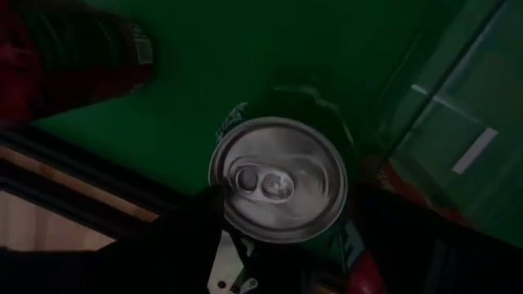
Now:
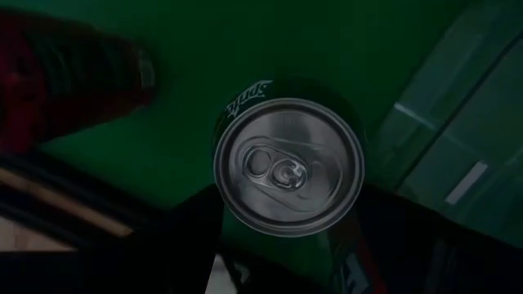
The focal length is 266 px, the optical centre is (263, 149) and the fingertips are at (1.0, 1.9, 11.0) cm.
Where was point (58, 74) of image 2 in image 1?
[51, 47]
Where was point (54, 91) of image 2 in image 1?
[48, 64]
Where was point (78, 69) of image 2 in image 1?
[72, 43]
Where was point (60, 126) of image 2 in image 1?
[57, 101]
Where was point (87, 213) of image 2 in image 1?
[99, 193]
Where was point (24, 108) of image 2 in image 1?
[19, 80]
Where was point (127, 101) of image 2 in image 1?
[124, 79]
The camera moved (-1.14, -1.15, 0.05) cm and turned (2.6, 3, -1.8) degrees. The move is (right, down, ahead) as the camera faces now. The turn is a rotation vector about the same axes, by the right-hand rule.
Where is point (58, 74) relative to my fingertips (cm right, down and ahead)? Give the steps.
In image 1: (51, 47)
Lens distortion: small
Corrected for the turn = (51, 47) rotated by (-2.6, -3, 1.8) degrees = (34, 50)
Parallax in x = 34 - 58 = -24 px
Pixels from centre = 34 - 263 = -229 px
Depth = (focal length * move right - pixels from centre * move ahead) / parallax = (266 * (-1.14) - (-229) * 0.05) / (-24) = (-303.24 - (-11.45)) / (-24) = -291.79 / (-24) = 12.2 cm
Right of the camera ~ -9.6 cm
Down from the camera ~ -3.5 cm
From the fingertips = (right, down, depth) - fingertips = (-9.6, -3.5, 12.2) - (1.0, 1.9, 11.0) = (-10.6, -5.4, 1.2) cm
Between the fingers? no
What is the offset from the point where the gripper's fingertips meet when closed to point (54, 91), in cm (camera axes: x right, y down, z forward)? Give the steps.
In image 1: (48, 64)
Lens distortion: small
Corrected for the turn = (48, 64) rotated by (-2.6, -3, 1.8) degrees = (30, 67)
Parallax in x = 30 - 54 = -24 px
Pixels from centre = 30 - 263 = -233 px
Depth = (focal length * move right - pixels from centre * move ahead) / parallax = (266 * (-1.14) - (-233) * 0.05) / (-24) = (-303.24 - (-11.65)) / (-24) = -291.59 / (-24) = 12.1 cm
Right of the camera ~ -9.7 cm
Down from the camera ~ -2.7 cm
From the fingertips = (right, down, depth) - fingertips = (-9.7, -2.7, 12.1) - (1.0, 1.9, 11.0) = (-10.7, -4.6, 1.1) cm
Between the fingers? no
